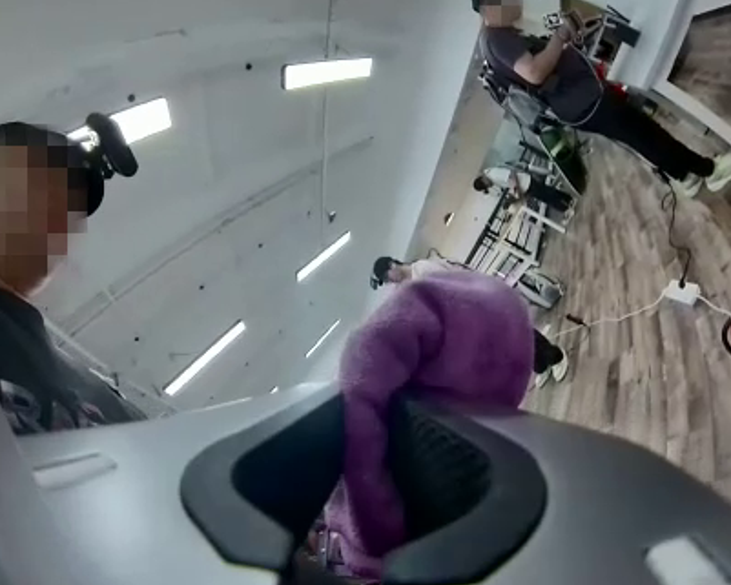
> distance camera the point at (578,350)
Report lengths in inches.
About 64.0in
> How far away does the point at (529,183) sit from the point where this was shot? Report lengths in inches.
About 127.0in
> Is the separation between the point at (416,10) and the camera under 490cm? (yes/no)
Yes
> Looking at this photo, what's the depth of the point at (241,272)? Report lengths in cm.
About 373.0cm
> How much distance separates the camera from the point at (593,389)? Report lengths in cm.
About 126.4cm
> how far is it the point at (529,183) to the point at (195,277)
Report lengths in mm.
About 4493mm
